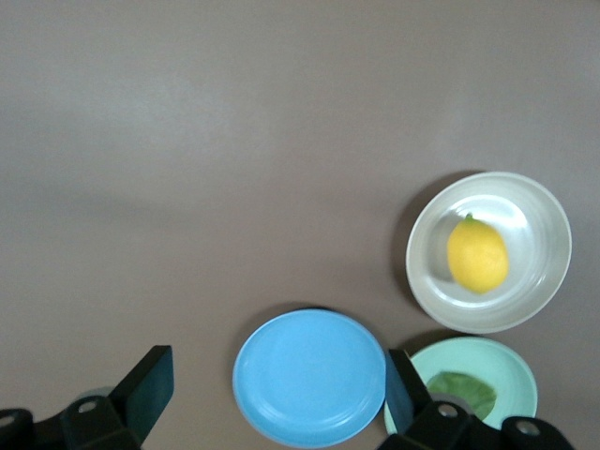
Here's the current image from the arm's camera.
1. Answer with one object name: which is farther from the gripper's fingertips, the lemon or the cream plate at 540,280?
cream plate
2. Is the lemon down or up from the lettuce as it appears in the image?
up
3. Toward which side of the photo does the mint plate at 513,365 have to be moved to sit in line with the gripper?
left
